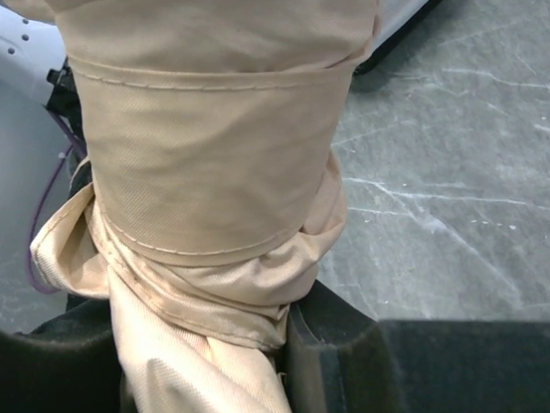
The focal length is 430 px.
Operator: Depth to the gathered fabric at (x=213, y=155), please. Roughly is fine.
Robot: It's about 7 centimeters away.
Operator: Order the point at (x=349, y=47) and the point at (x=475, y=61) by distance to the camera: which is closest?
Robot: The point at (x=349, y=47) is closer.
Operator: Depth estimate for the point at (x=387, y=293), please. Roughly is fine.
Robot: 38 centimeters or so.
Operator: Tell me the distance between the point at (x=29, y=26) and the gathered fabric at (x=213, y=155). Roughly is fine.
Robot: My estimate is 40 centimeters.
